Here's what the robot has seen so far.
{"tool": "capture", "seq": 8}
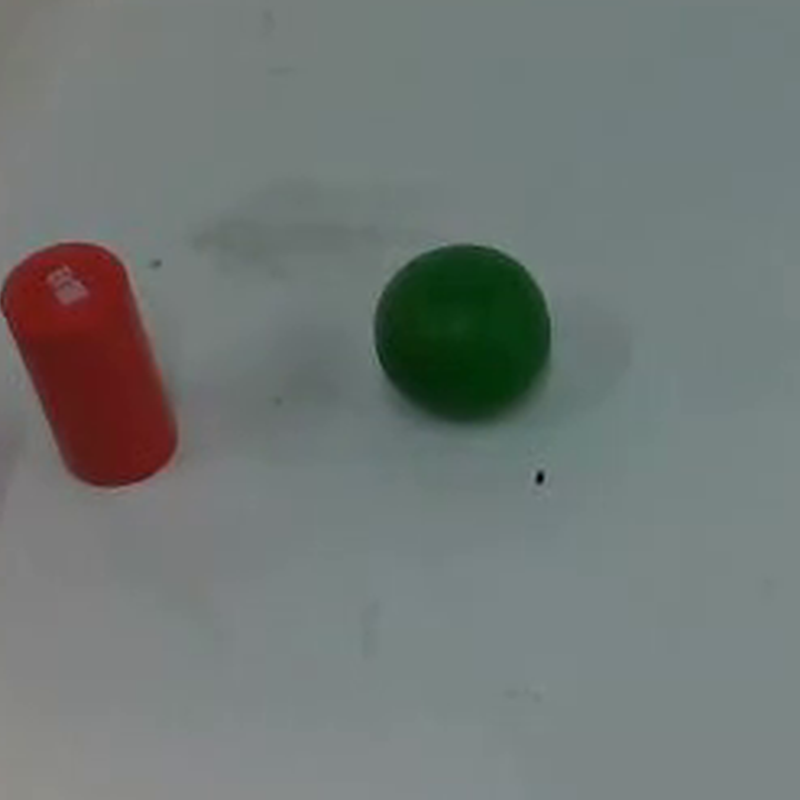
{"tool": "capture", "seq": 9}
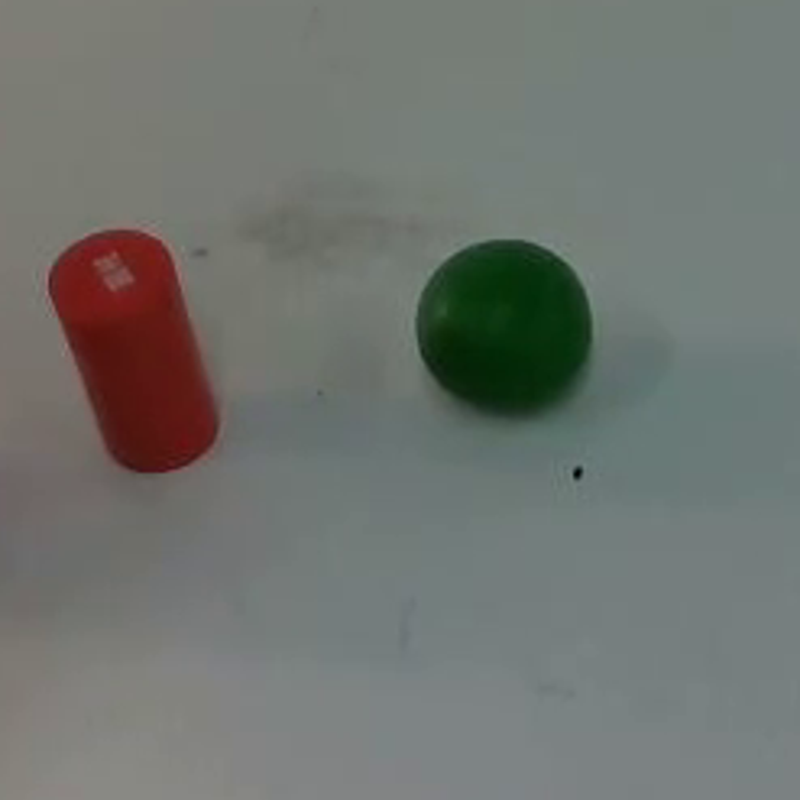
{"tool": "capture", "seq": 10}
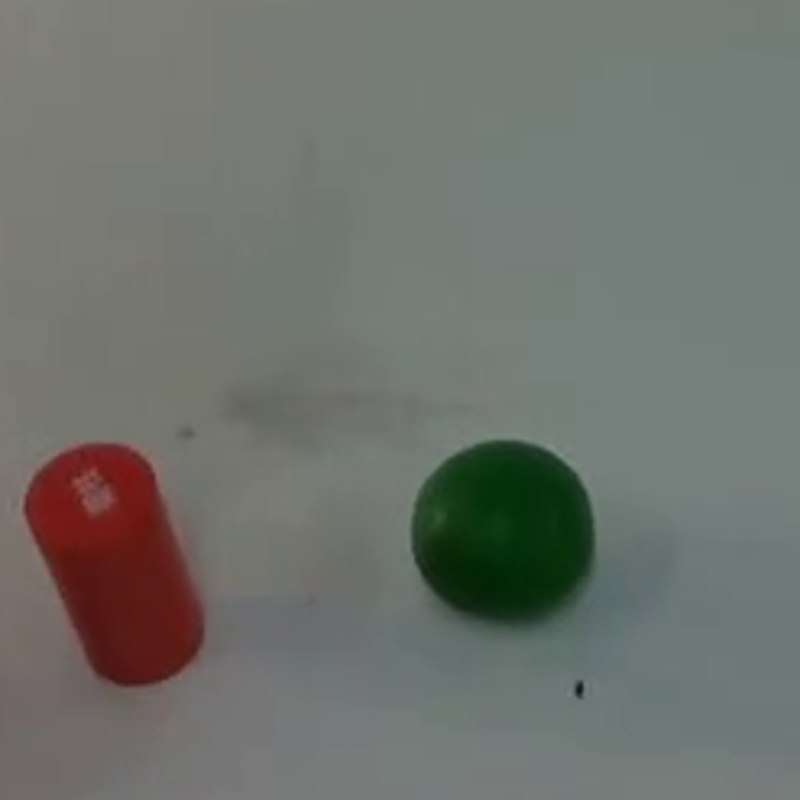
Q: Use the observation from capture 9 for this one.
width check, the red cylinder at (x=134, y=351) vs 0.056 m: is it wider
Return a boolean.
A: False
